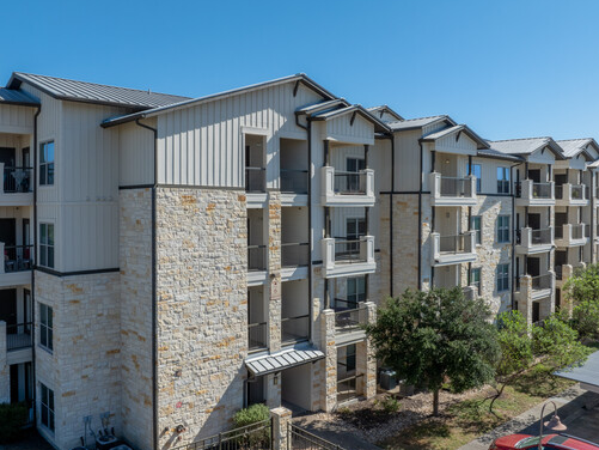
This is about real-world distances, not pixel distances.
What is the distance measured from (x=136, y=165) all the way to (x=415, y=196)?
12842 mm

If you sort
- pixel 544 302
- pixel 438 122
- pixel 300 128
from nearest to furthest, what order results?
pixel 300 128
pixel 438 122
pixel 544 302

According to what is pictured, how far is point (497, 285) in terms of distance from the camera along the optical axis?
29.5m

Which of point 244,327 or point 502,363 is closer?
point 244,327

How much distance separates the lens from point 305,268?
19688 millimetres

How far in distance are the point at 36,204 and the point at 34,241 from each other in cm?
137

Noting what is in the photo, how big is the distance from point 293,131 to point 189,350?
352 inches

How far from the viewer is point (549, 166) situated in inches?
1282

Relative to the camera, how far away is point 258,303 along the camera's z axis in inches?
773

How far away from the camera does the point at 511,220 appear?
99.2 feet

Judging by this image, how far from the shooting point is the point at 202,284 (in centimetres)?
1648

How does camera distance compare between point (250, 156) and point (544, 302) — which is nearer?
point (250, 156)

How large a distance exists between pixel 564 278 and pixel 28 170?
3261cm

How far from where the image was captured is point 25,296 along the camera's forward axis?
65.5ft

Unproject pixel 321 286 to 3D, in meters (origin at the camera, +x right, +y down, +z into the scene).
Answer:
(0.84, 2.46, 20.09)

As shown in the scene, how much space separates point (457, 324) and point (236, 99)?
11.3 m

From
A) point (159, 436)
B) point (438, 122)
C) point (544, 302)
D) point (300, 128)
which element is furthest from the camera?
point (544, 302)

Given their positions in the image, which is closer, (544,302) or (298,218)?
(298,218)

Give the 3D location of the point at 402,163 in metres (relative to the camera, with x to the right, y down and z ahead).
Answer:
(4.85, -2.93, 23.78)

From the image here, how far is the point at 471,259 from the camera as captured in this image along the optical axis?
83.6 ft

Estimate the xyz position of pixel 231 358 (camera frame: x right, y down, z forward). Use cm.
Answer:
(-237, 460, 1724)

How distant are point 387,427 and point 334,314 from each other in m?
4.55

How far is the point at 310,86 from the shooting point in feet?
64.7
